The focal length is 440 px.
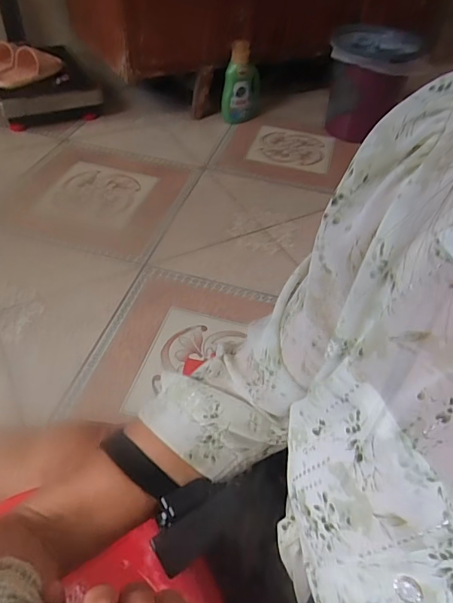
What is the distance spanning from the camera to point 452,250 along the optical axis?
196mm

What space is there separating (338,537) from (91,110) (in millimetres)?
1433

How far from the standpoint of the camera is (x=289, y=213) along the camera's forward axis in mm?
1095

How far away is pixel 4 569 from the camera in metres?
0.254

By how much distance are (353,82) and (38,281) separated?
3.465ft

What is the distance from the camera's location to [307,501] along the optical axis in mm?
268

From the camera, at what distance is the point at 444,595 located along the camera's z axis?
20.9 cm

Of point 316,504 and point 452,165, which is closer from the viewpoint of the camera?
point 452,165

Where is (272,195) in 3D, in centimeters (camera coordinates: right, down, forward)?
(12.0, -28.0, 115.5)

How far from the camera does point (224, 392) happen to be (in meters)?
0.341

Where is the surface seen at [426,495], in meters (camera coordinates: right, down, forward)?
(0.097, 0.094, 0.213)

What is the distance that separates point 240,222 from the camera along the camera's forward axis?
3.478ft

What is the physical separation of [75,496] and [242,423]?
13.3 cm

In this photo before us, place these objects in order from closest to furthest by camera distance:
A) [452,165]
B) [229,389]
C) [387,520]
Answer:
[452,165]
[387,520]
[229,389]

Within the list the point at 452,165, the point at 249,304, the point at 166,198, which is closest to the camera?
the point at 452,165

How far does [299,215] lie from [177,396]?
32.34 inches

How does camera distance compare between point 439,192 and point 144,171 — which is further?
point 144,171

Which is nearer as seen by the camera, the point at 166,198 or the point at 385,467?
the point at 385,467

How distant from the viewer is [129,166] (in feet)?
3.981

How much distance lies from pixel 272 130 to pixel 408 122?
1.307 meters

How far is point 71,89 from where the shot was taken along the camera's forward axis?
4.374 feet

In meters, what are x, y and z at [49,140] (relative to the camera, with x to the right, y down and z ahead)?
(-0.526, -0.479, 1.304)

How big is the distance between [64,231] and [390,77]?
1009mm
